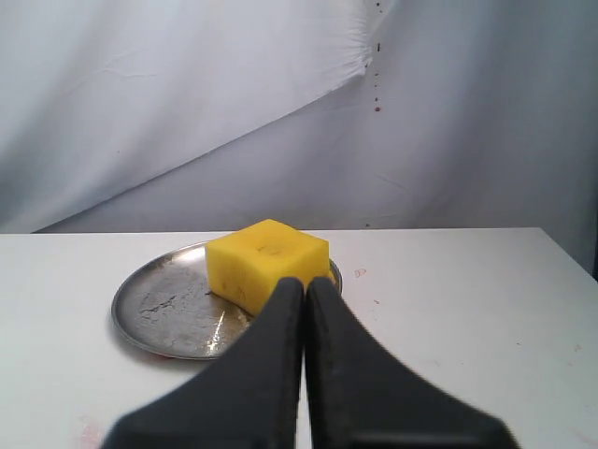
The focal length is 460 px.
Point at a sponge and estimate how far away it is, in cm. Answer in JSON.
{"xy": [248, 261], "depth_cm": 50.1}
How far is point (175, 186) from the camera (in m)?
0.943
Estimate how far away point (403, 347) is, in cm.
45.6
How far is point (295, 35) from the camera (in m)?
0.834
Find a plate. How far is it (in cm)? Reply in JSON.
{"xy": [166, 312], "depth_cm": 52.1}
